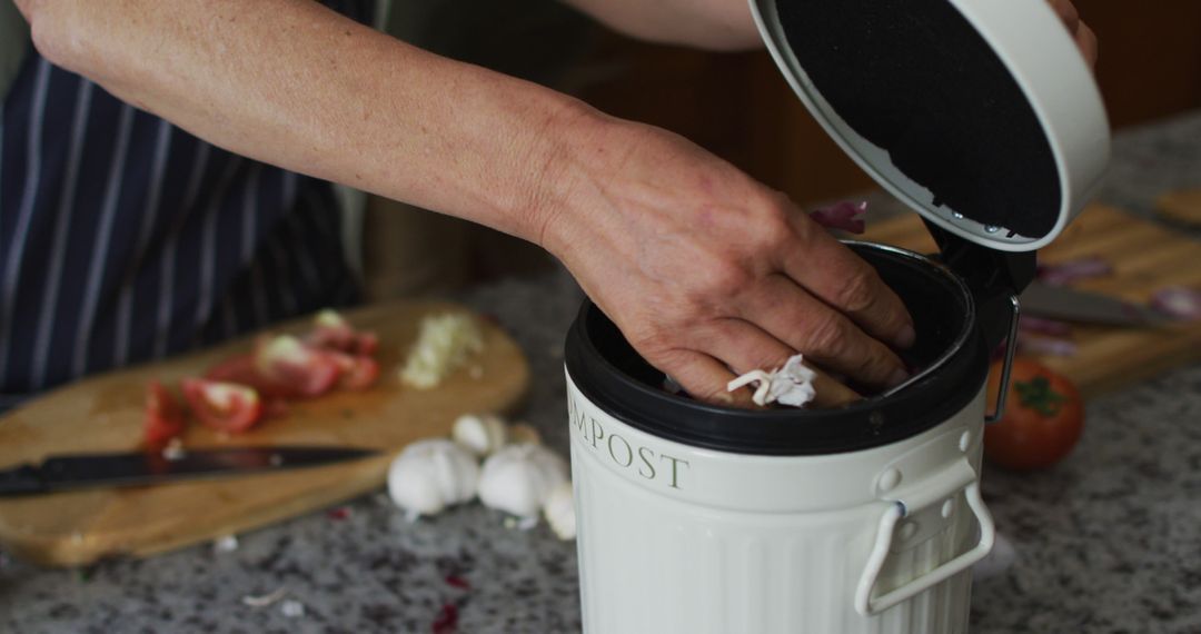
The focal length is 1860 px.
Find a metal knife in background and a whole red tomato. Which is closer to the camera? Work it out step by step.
Metal knife in background: at (1087, 306), depth ~ 122.5 cm
Whole red tomato: at (1033, 417), depth ~ 108.4 cm
Depths: 108.4 < 122.5
Answer: whole red tomato
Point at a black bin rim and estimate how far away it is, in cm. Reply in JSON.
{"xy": [788, 425], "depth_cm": 79.8}
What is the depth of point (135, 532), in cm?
108.3
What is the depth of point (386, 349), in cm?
129.0
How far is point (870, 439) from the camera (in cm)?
80.6
